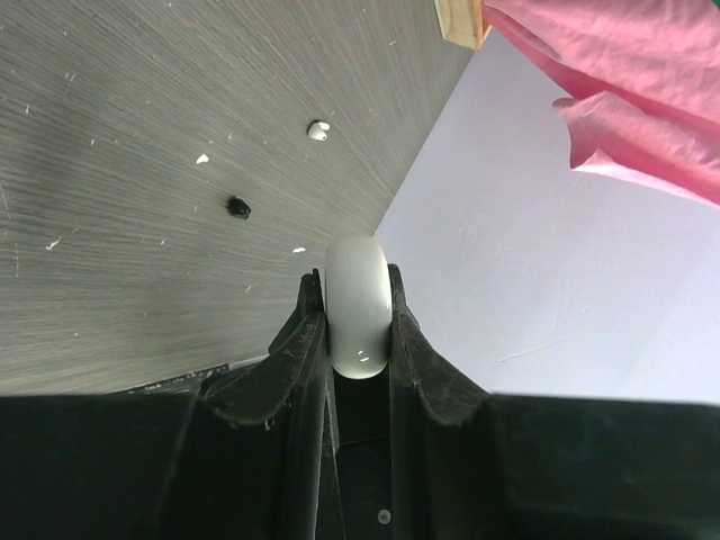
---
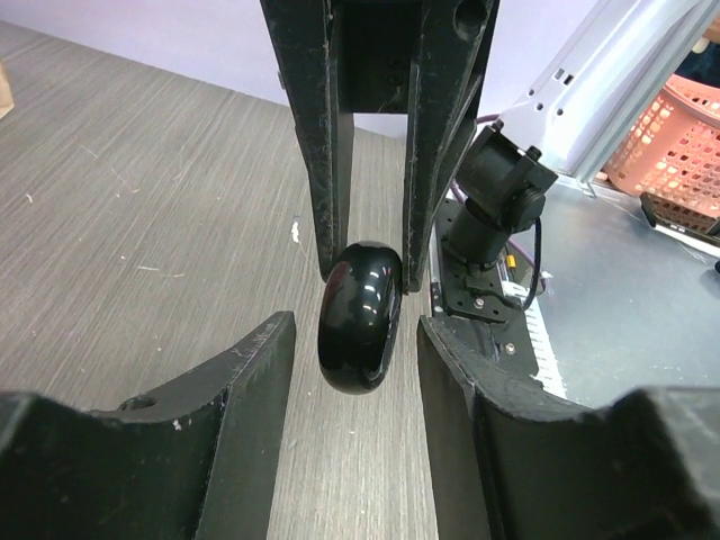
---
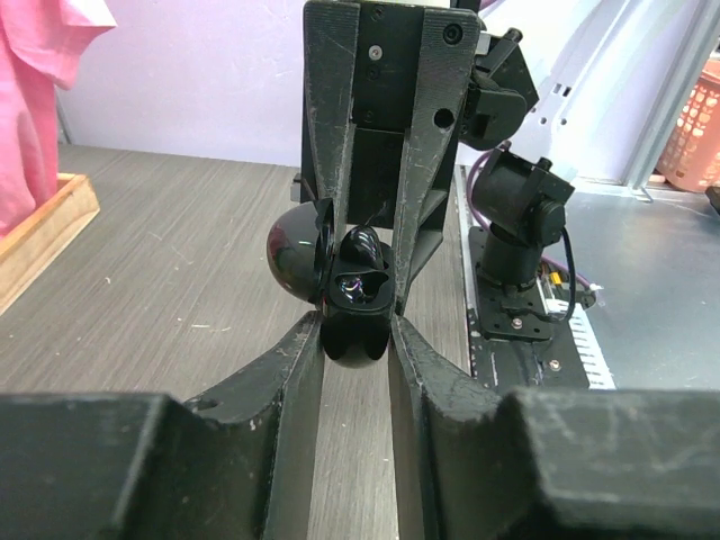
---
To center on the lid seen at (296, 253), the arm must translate left.
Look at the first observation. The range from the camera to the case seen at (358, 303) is 13 centimetres.
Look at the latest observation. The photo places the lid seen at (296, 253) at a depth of 12 centimetres.
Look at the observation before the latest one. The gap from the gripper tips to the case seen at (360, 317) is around 3 centimetres.
